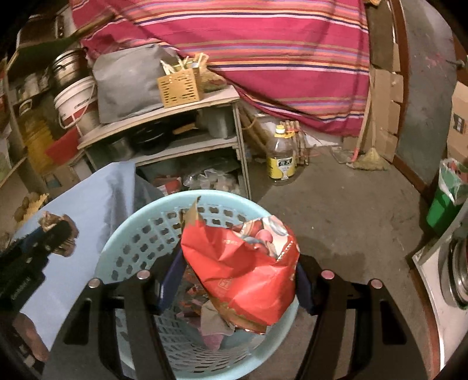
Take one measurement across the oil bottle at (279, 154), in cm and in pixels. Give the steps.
Actual size ≈ 14.6 cm
Edges: (267, 155), (294, 154)
Apparent size = √((294 − 267)² + (155 − 154)²) = 27 px
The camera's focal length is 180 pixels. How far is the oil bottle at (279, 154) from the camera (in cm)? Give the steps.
Depth = focal length × actual size ÷ apparent size = 180 × 14.6 ÷ 27 = 97.3 cm
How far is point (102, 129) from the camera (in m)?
0.702
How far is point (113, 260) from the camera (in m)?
0.196
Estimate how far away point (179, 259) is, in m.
0.090
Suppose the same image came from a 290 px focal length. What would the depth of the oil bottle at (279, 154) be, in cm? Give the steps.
Depth = focal length × actual size ÷ apparent size = 290 × 14.6 ÷ 27 = 156.8 cm
